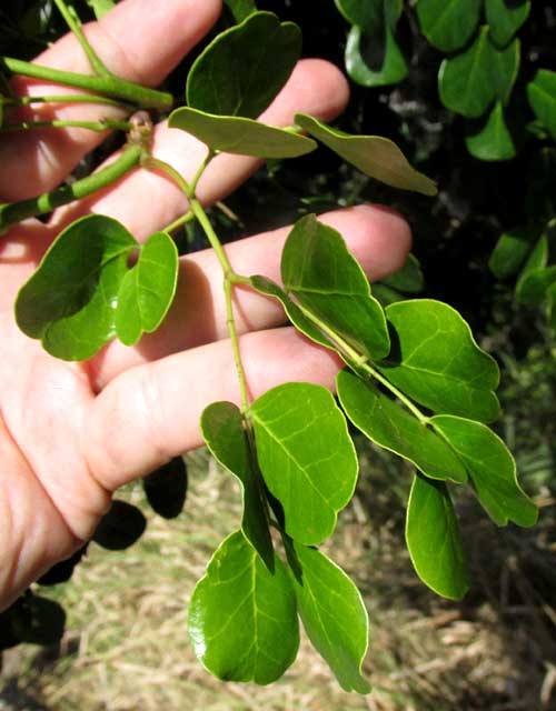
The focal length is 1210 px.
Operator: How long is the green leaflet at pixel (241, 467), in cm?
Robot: 4.3 cm.
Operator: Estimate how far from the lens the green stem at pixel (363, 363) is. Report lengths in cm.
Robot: 31.6 cm.
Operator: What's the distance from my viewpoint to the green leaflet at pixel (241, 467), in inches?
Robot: 11.7 in.
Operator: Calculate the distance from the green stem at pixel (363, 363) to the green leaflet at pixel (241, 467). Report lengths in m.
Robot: 0.044 m.
